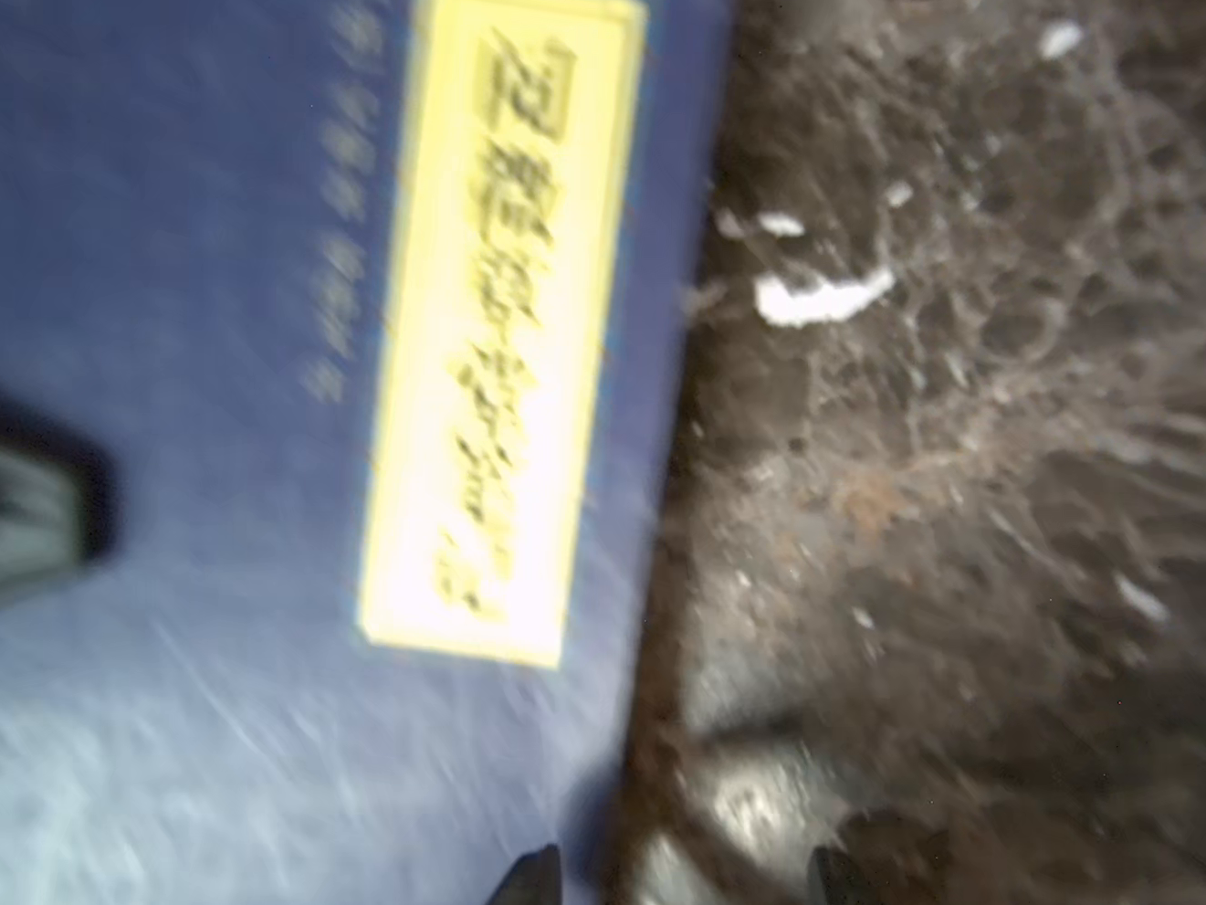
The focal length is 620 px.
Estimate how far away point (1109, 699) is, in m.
0.082
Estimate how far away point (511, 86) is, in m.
0.083
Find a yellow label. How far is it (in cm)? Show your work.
Position in the image: (524, 44)
Opposite edges: (390, 300), (604, 327)
Span in the image = sqrt((604 - 390)^2 + (327 - 300)^2) = 216 px
Actual span: about 3.0 cm
Distance from the camera = focal length * actual span / span in the image = 620 * 3.0 / 216 = 8.6 cm
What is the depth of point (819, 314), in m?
0.098
